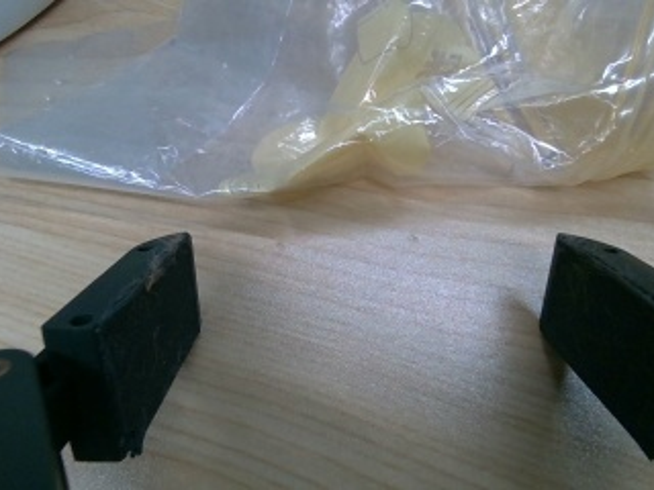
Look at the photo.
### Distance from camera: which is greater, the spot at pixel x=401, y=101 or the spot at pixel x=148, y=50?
The spot at pixel x=148, y=50

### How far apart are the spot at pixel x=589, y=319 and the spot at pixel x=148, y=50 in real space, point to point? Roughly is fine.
0.15m

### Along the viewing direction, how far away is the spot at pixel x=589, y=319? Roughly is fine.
0.08m

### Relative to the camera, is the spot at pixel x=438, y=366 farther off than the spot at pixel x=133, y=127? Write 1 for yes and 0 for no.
0

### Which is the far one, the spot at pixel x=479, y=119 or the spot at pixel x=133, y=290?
The spot at pixel x=479, y=119

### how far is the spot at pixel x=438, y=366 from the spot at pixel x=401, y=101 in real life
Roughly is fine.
0.06m

